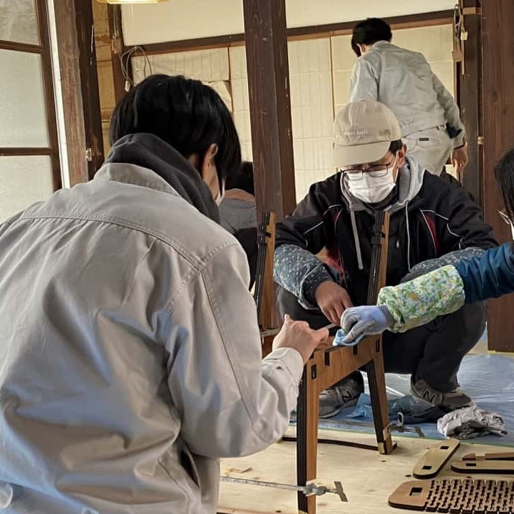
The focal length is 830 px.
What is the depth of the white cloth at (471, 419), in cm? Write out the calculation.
Edge pixels: (436, 424), (502, 418)
Actual span ≈ 21.5 cm
Span in the image = √((502 - 436)² + (424 - 418)²) = 66 px
Depth = focal length · actual span / span in the image = 830 · 21.5 / 66 = 270.4 cm
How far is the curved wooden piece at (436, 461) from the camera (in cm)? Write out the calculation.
Edge pixels: (452, 438), (417, 479)
Actual span ≈ 15.5 cm
Span in the image = √((452 - 417)² + (479 - 438)²) = 54 px
Depth = focal length · actual span / span in the image = 830 · 15.5 / 54 = 238.2 cm
